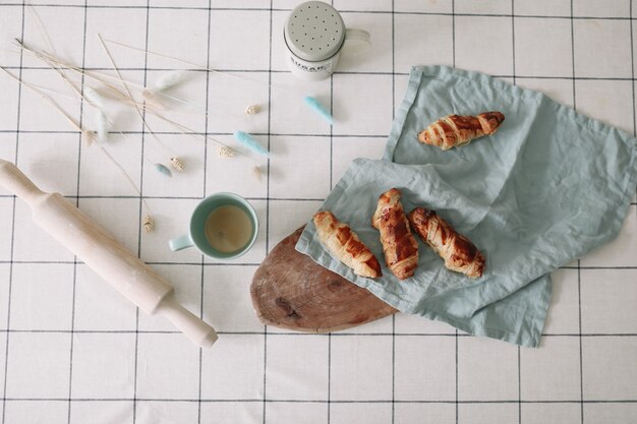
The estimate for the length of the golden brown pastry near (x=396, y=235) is 0.110 m.
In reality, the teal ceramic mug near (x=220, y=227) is 0.086 m wide.
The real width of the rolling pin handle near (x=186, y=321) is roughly 0.026 m.
